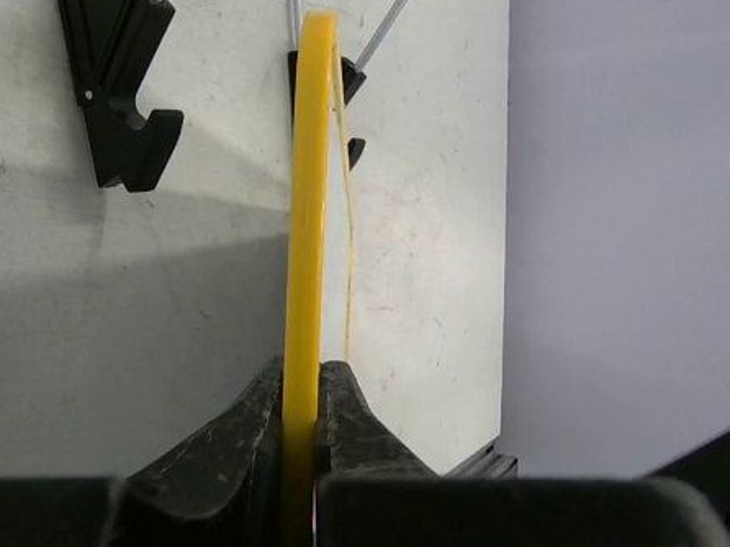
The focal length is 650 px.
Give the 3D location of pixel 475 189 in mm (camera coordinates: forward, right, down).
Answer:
(668, 112, -85)

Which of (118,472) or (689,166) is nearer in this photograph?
(118,472)

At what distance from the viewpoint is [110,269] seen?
0.235 meters

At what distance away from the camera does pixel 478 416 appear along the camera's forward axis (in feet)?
2.276

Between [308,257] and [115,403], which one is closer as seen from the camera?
[308,257]

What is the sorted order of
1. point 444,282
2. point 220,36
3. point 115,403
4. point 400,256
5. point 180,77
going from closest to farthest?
point 115,403, point 180,77, point 220,36, point 400,256, point 444,282

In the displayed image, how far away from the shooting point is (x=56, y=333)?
8.40 inches

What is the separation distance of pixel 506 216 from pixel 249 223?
0.566 meters

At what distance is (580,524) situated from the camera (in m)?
0.031

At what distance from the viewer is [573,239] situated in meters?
0.795

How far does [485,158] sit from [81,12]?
1.761ft

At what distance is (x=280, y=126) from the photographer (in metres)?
0.340

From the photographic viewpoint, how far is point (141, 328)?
0.817 feet

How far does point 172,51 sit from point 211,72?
0.026 m

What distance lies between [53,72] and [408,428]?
1.238 feet

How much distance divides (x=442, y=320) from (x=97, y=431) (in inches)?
15.36

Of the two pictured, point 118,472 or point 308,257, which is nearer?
point 308,257

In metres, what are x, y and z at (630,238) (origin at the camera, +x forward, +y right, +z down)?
(0.769, 0.310, -0.041)

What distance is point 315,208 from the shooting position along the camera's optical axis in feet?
0.341

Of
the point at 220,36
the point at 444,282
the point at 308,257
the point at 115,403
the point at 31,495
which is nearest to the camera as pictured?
the point at 31,495

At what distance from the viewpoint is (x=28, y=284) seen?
204 mm

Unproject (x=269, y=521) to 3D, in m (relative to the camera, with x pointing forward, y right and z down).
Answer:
(0.083, -0.013, 0.033)

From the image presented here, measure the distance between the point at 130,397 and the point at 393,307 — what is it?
0.264 meters
